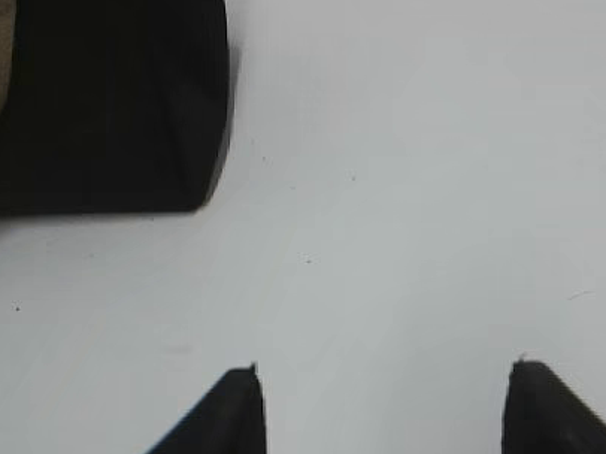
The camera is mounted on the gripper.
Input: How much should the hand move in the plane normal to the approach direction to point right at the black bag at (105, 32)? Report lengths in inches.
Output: 4.9 inches to the left; 1.3 inches up
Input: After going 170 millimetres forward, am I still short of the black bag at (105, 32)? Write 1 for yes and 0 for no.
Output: 1
